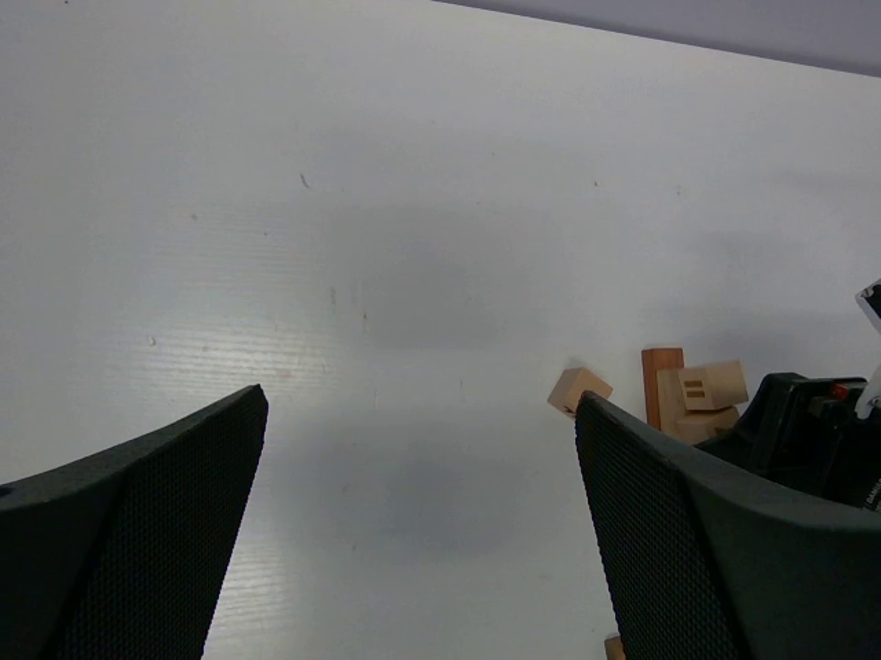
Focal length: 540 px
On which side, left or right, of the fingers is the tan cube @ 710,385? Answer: Right.
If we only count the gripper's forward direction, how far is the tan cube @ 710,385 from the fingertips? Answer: 12.8 cm.
